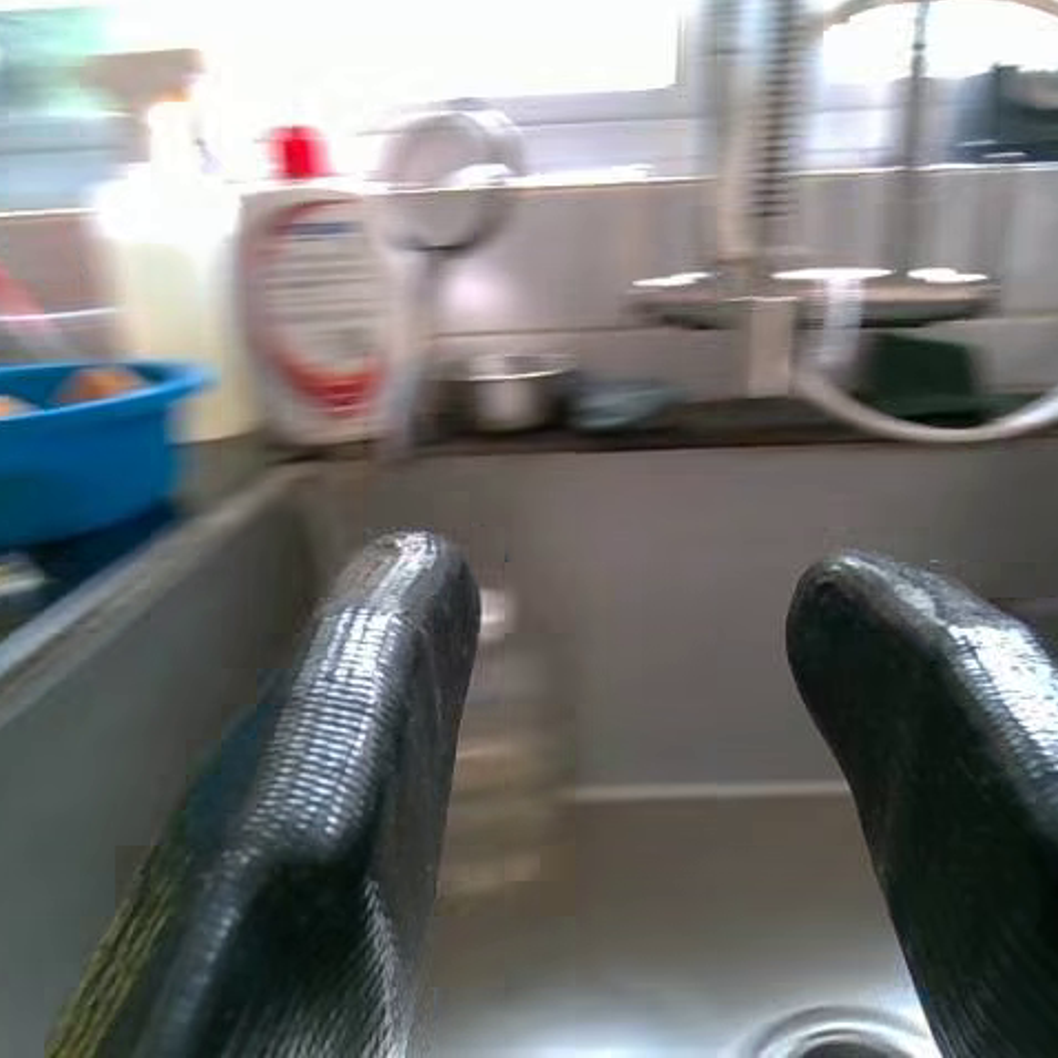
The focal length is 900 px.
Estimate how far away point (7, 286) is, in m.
0.49
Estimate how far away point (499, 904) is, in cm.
46.1
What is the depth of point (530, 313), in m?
0.50
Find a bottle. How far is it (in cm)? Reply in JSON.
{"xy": [317, 293], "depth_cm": 44.3}
